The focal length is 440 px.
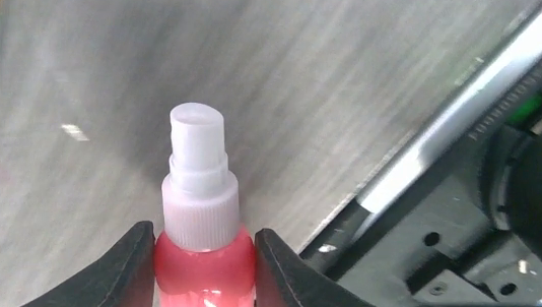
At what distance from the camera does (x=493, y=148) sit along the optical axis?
0.148 meters

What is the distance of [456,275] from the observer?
0.173 meters

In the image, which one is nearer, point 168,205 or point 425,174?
point 168,205

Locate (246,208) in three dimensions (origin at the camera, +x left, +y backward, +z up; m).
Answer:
(0.010, -0.165, -0.021)

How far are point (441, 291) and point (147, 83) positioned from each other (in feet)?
0.443

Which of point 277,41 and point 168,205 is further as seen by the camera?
point 277,41

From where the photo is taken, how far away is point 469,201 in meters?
0.159

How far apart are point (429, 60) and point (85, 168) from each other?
12.2cm

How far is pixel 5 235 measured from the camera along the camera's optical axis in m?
0.164

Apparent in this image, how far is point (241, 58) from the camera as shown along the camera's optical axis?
0.142 meters

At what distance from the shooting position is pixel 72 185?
6.17 inches

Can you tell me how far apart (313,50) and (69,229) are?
114mm

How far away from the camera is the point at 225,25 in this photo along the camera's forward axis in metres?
0.137

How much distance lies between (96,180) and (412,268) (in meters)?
0.123

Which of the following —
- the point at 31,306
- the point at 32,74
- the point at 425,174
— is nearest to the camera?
the point at 31,306

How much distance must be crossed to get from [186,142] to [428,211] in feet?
0.311

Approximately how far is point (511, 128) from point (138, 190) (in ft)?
0.409

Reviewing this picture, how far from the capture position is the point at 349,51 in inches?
5.64

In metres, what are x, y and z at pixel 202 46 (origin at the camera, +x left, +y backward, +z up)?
(0.022, -0.139, 0.034)

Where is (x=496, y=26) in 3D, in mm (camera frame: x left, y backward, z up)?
(-67, -143, 37)

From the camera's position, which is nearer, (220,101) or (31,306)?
(31,306)

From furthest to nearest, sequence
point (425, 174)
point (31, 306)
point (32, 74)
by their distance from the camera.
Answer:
point (425, 174) > point (32, 74) > point (31, 306)

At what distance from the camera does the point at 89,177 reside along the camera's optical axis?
155mm
